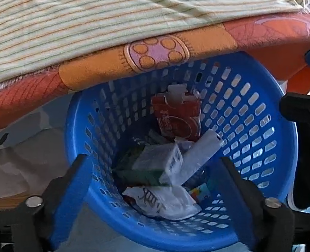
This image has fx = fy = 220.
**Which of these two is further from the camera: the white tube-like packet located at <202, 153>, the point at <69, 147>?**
The white tube-like packet located at <202, 153>, I'd say.

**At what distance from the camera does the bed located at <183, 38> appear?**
0.181 m or so.

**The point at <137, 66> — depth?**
Roughly 0.168 m from the viewpoint.

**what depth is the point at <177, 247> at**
About 0.163 m from the camera.

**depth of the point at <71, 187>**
The camera is 0.090 m from the point at <71, 187>.

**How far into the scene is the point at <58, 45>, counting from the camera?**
It's 0.160 m away.

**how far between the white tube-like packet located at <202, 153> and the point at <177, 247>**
~0.239 m

